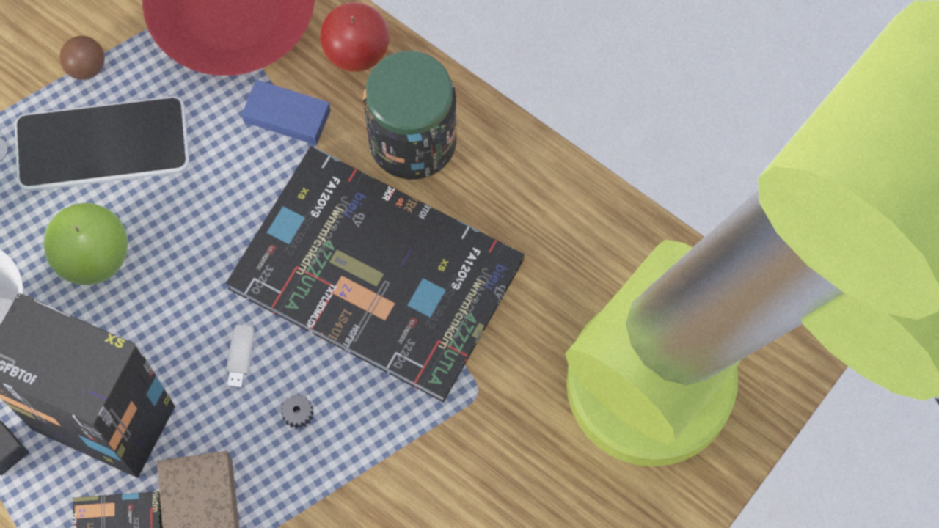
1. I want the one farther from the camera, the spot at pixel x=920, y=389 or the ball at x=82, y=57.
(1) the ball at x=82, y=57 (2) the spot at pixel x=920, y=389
(1) the ball at x=82, y=57
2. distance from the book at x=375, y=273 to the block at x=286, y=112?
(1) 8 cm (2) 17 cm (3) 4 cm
(2) 17 cm
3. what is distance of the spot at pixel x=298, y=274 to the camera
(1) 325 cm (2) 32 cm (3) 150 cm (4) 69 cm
(3) 150 cm
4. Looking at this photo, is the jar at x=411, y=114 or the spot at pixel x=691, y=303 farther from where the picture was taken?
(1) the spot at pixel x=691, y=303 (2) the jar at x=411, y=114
(2) the jar at x=411, y=114
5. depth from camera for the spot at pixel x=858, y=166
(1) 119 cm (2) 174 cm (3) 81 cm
(3) 81 cm
